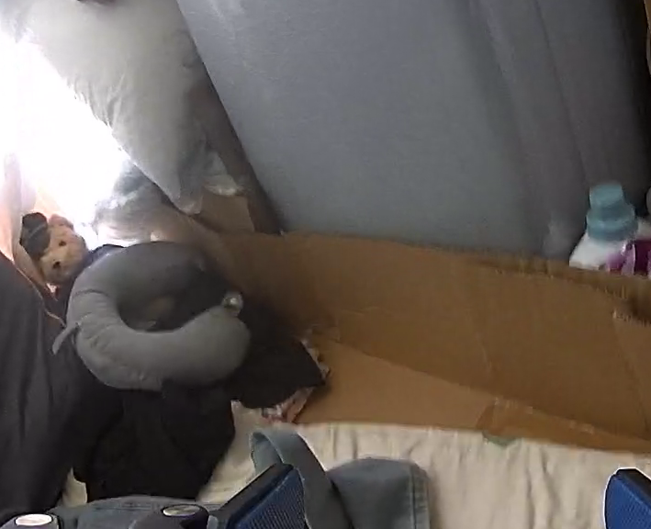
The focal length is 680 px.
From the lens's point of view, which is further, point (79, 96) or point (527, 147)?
point (79, 96)

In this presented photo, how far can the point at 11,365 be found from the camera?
3.209ft

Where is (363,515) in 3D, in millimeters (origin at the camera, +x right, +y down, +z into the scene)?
(35, 278, 712)

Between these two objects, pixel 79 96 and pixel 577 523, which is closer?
pixel 577 523

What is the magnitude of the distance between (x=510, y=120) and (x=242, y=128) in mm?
438

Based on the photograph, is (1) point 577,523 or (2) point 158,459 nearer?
(1) point 577,523

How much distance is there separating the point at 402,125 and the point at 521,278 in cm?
22.0

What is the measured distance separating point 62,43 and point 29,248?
35.5cm

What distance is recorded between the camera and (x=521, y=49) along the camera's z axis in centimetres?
64.9

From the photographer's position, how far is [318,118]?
0.843 metres

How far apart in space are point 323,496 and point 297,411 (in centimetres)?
28.8

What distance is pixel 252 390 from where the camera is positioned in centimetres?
101.6

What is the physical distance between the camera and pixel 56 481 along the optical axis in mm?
993

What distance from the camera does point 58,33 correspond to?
93.6 centimetres

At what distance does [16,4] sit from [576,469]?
107.0cm

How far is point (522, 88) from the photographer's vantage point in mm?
661

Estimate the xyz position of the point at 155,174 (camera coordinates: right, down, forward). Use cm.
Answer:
(-26.4, -13.8, 100.9)

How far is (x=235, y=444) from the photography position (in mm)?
937

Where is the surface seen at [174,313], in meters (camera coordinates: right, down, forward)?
(-0.256, 0.079, 1.115)

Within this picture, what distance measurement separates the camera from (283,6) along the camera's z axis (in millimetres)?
749

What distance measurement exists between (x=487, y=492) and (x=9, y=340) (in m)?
0.747
